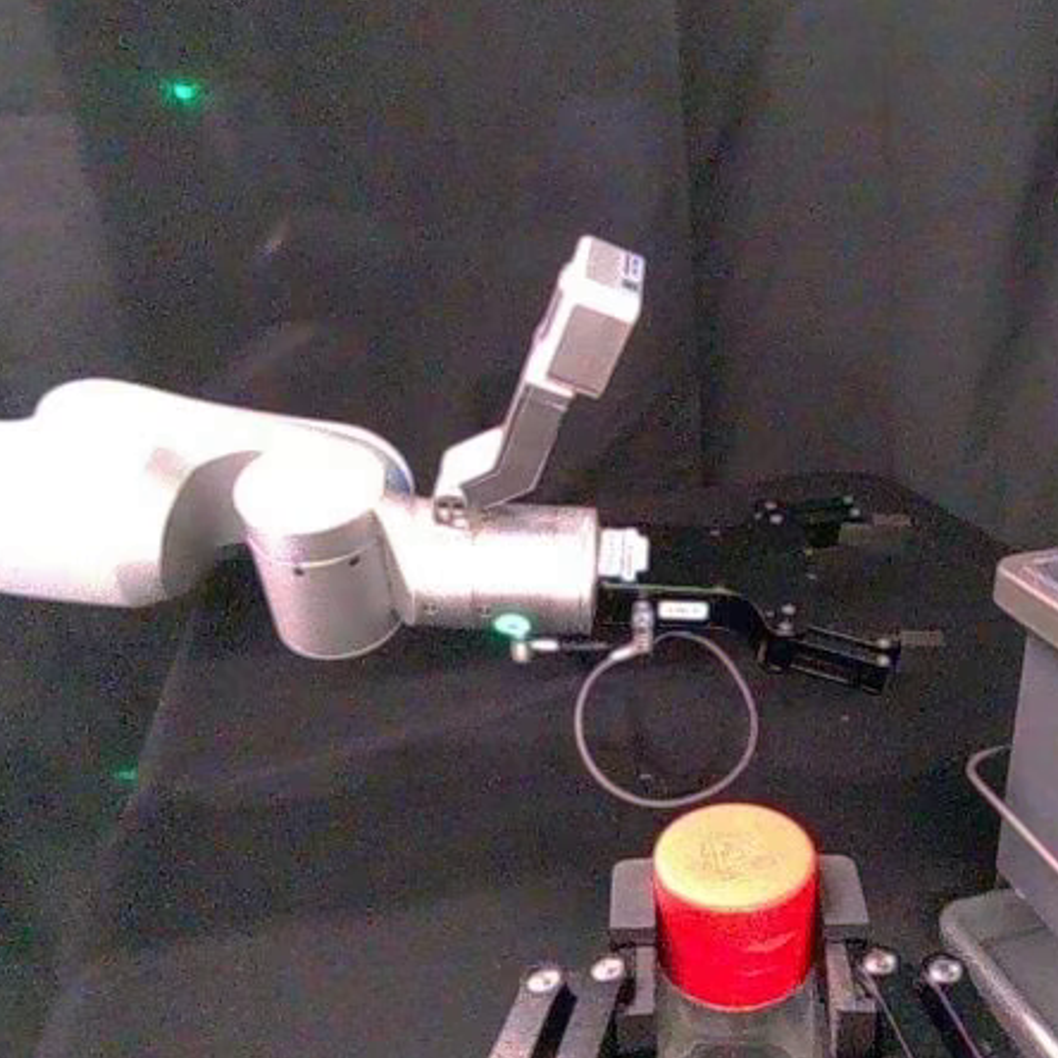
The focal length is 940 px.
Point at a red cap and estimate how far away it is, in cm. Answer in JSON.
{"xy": [732, 866], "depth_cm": 14.3}
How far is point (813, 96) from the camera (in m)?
0.758
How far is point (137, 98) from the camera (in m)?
0.653
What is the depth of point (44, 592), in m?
0.392
